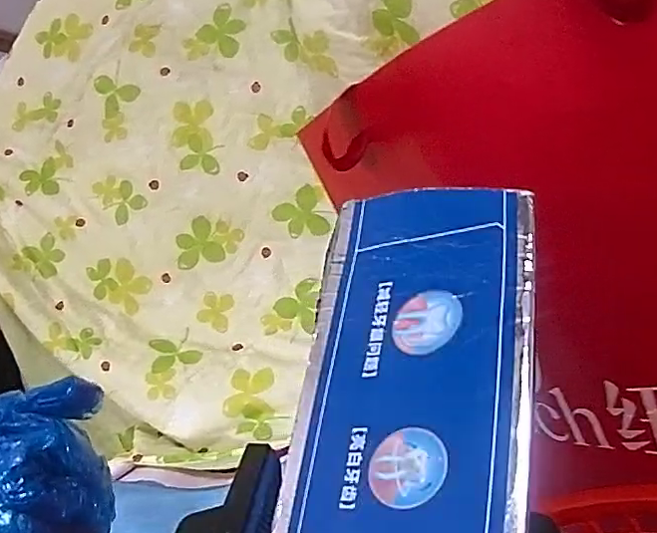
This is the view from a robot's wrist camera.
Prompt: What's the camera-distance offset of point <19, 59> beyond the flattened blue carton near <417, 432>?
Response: 43.1 inches.

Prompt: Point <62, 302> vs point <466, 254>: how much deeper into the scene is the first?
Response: 40.1 inches.

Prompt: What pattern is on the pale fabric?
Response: Green clover-like leaves and small red dots

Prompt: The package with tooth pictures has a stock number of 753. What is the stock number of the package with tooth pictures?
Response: The package's stock number is 753.

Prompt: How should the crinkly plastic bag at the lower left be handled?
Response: Grip it gently by the gathered top so that the thin plastic doesn't tear.

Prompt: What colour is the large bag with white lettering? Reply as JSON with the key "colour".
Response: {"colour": "red"}

